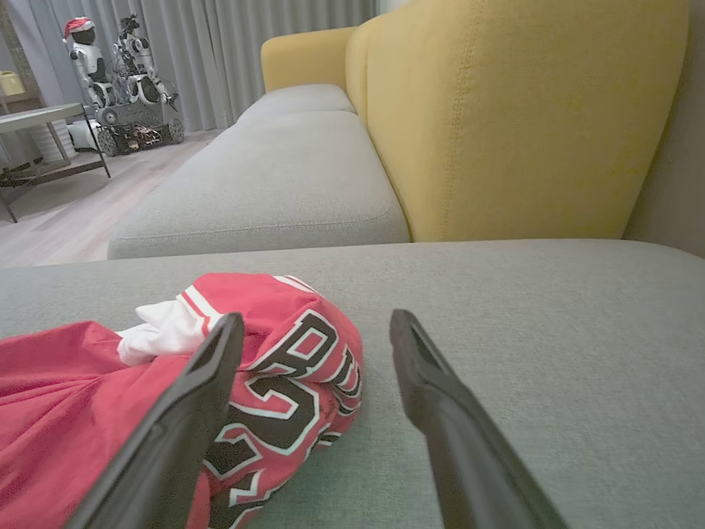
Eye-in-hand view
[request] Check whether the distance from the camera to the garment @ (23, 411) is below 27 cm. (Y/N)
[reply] Y
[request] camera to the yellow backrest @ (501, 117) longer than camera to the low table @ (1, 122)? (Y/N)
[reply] N
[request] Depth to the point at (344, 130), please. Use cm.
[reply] 115.7 cm
